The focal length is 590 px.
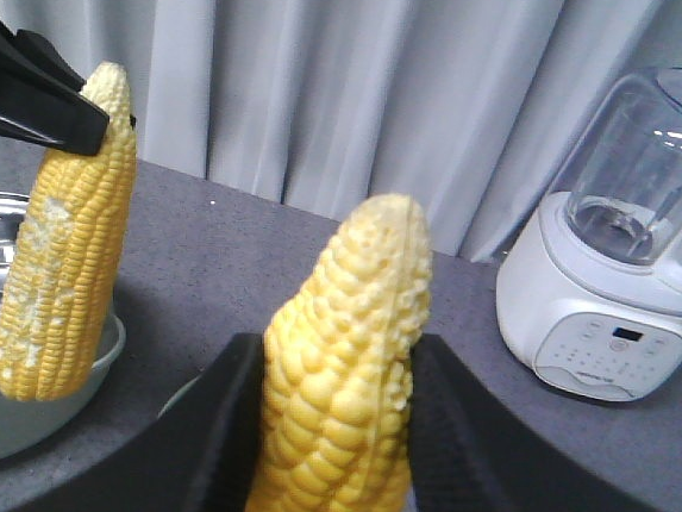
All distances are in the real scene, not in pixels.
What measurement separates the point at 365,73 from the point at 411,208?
26.07 inches

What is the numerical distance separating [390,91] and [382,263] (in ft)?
2.18

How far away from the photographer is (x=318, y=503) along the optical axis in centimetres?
10.7

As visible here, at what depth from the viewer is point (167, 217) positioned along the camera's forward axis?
0.82 metres

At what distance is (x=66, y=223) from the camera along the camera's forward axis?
0.28 meters

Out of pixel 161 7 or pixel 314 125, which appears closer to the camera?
pixel 161 7

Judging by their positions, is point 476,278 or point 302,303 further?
point 476,278

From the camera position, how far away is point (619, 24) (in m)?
0.63

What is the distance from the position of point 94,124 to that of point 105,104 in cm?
1.4

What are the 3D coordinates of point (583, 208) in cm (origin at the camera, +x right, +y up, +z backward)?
(28.7, 5.6, -69.7)

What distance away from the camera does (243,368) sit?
10.0 centimetres

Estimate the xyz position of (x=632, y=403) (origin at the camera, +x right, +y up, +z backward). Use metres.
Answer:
(0.355, -0.179, -0.731)

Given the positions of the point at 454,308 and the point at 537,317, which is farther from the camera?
the point at 454,308

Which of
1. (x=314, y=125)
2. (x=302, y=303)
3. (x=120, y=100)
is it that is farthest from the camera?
(x=314, y=125)

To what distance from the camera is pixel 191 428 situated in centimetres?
8.2

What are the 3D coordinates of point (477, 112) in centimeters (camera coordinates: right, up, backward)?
(16.9, 17.8, -72.3)

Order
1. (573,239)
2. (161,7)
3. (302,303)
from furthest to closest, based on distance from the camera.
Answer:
1. (161,7)
2. (573,239)
3. (302,303)

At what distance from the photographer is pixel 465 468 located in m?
0.07

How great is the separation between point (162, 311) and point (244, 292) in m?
0.10

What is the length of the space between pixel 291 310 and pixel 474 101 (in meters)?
0.66

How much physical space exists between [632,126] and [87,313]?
55.7cm

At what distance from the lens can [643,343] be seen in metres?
0.64

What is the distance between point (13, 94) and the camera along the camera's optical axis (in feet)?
0.87
